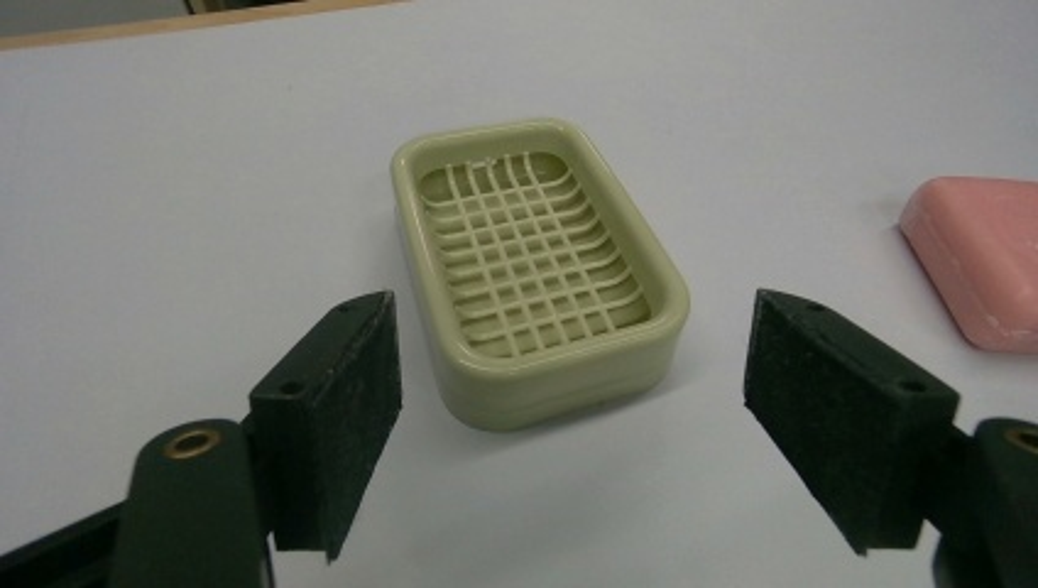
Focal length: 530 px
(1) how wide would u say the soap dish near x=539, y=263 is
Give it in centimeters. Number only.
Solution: 8.3
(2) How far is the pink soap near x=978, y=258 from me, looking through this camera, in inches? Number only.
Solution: 7.9
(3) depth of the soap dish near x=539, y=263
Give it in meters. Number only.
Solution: 0.199
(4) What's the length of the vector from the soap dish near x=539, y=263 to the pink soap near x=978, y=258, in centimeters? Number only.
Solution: 16.6
